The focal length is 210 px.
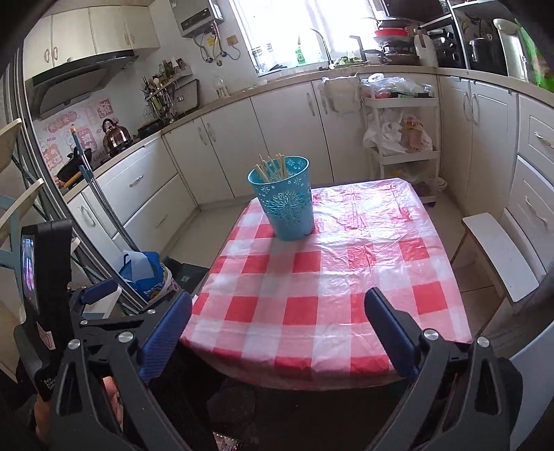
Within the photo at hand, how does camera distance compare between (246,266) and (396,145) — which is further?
(396,145)

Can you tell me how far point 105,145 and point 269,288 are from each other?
166.7cm

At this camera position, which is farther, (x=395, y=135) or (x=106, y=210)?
(x=395, y=135)

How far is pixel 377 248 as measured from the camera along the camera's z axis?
39.6 cm

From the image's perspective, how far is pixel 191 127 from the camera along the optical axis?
1256 millimetres

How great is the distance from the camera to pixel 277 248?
1.587 feet

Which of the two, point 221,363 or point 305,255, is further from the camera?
point 305,255

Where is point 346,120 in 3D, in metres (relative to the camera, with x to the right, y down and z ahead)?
(0.380, -0.629, 1.040)

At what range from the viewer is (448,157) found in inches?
34.20

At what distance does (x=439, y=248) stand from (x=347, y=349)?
26.6cm

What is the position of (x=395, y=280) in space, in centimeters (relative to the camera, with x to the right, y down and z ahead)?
(20.4, 8.3, 32.4)

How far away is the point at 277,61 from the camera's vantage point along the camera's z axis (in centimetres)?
131.9

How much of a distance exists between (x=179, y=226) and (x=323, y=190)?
1266 mm

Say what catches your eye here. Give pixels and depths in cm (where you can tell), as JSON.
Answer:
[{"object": "white stool", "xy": [499, 253]}, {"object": "mop handle", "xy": [104, 201], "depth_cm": 68.0}, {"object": "white trolley", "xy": [408, 156], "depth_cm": 86.0}]

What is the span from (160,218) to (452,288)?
5.116 feet

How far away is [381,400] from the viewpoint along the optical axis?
0.449m

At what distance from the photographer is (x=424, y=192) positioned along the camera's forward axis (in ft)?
3.200

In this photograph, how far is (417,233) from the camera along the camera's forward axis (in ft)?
1.257
